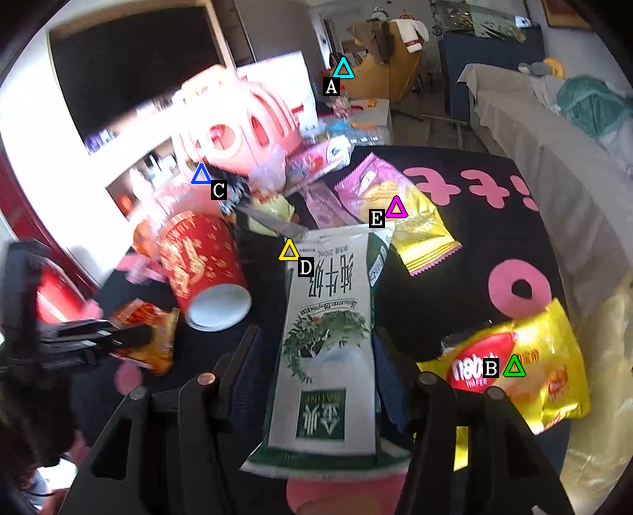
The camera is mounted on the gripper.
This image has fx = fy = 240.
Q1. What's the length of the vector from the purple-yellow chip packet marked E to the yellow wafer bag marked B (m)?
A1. 0.155 m

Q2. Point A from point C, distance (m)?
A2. 2.247 m

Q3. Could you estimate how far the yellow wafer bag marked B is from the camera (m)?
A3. 0.095 m

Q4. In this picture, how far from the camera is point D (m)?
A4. 0.178 m

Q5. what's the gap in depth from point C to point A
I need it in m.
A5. 1.417 m

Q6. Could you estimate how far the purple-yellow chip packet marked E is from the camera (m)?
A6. 0.197 m

